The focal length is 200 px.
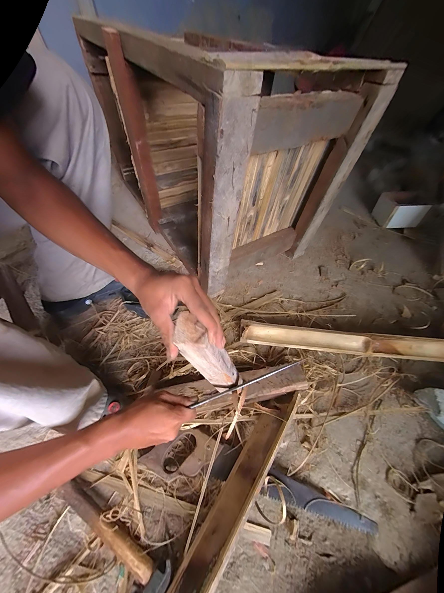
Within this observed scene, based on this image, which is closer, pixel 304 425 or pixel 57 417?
pixel 57 417

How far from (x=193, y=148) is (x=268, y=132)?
0.414 meters

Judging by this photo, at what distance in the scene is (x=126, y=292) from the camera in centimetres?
58.4

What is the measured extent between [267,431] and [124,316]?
0.450m

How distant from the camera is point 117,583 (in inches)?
12.34

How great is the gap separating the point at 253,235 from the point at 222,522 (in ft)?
2.022

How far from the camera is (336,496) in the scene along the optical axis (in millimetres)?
365

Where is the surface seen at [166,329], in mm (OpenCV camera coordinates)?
(-68, 41, 247)

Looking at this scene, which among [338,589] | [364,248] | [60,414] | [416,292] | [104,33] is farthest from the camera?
[364,248]

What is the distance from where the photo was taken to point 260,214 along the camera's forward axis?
20.98 inches

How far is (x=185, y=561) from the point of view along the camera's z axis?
31.6cm

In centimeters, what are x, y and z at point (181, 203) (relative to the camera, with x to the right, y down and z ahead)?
(-15.7, -36.0, 77.7)

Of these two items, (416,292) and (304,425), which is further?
(416,292)

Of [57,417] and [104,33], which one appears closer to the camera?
[57,417]

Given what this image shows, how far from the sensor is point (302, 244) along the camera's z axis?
0.671 meters

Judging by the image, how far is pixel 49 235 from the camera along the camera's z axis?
0.968 ft

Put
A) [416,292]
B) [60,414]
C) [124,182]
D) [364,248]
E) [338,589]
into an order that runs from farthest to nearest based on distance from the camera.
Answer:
[124,182] > [364,248] > [416,292] > [338,589] > [60,414]

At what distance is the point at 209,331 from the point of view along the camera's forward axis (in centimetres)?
23.5

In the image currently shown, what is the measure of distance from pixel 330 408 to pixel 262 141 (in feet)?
1.796

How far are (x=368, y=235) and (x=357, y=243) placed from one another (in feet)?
0.319

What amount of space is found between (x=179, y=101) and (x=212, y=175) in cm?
40.6

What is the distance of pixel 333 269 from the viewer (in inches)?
28.04

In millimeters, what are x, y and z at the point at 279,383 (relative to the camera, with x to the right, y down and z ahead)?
(121, 183, 422)
